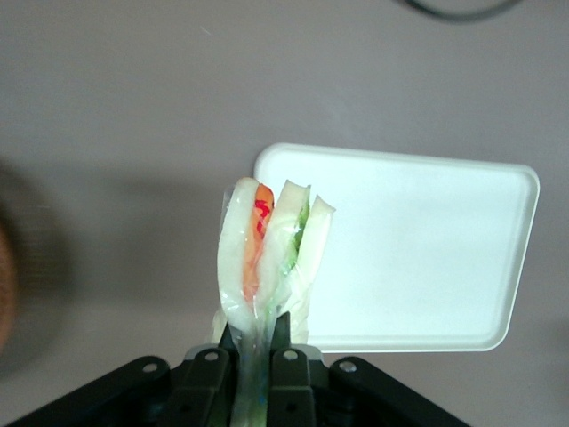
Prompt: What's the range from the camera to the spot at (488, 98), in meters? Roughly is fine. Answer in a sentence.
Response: The range from the camera to the spot at (488, 98) is 0.43 m.

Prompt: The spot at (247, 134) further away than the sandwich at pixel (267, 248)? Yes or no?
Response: Yes

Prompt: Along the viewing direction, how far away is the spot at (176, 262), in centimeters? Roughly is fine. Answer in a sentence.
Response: The spot at (176, 262) appears at a camera distance of 42 cm.

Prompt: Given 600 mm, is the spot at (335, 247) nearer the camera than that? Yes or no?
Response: Yes

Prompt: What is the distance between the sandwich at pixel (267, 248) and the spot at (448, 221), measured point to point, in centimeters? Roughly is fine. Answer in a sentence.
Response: The estimated distance from the spot at (448, 221) to the sandwich at pixel (267, 248) is 38 cm.

